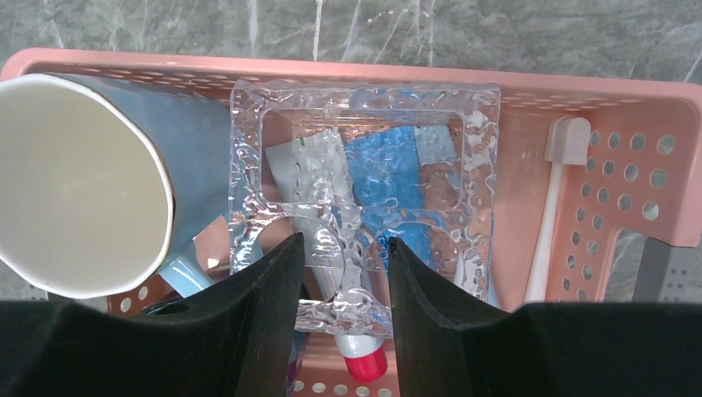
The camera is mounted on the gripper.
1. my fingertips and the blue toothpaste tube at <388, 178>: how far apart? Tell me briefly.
3.0 in in a straight line.
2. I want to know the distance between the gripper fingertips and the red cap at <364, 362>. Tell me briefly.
roughly 4.6 in
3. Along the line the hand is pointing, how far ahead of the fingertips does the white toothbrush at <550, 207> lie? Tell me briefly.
Close to 2.3 in.
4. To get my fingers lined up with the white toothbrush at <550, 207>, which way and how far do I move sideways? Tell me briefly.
For the white toothbrush at <550, 207>: 5.0 in right.
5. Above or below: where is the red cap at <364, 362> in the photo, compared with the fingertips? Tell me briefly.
In the photo, the red cap at <364, 362> is below the fingertips.
